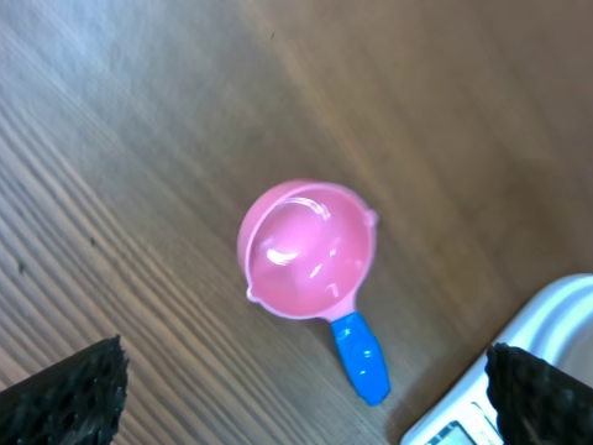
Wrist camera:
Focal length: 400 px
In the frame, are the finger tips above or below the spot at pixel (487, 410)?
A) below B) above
B)

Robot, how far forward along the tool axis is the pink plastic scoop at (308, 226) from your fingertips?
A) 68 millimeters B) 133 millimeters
B)

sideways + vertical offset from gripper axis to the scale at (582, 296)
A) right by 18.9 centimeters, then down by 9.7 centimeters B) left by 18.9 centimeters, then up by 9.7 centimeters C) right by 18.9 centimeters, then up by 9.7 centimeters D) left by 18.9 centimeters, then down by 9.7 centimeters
A)

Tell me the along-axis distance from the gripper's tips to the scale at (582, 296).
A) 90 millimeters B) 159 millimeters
B)

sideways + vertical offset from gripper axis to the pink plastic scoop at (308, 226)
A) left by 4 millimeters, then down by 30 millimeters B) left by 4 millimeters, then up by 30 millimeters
A)

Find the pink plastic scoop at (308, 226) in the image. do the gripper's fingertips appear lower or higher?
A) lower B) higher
A)

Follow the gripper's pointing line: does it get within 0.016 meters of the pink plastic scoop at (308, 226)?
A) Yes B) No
B)

